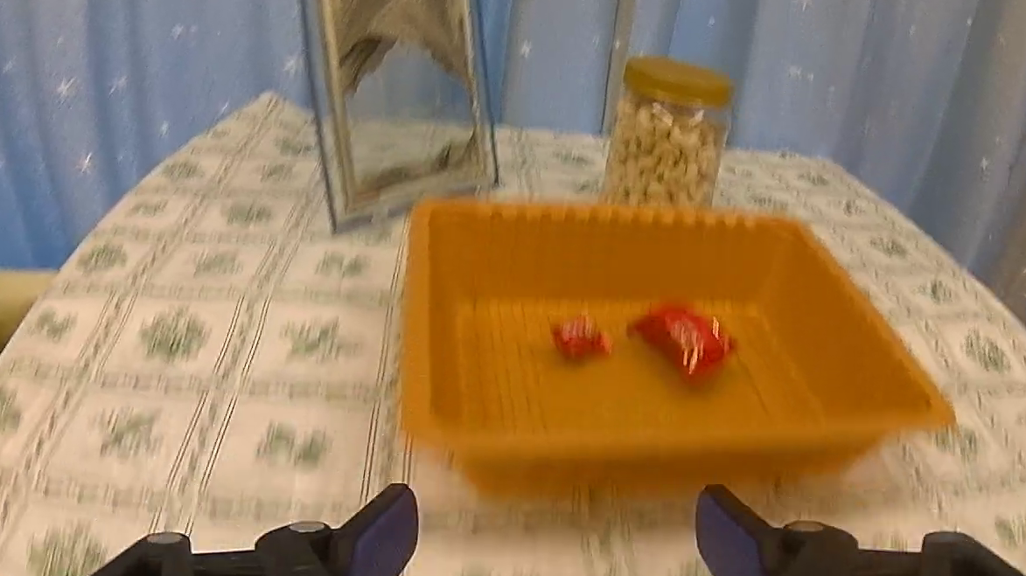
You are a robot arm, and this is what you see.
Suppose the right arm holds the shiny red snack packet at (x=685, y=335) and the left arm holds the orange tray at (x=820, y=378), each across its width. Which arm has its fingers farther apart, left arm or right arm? Left arm
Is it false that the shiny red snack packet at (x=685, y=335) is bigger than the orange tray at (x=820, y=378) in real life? Yes
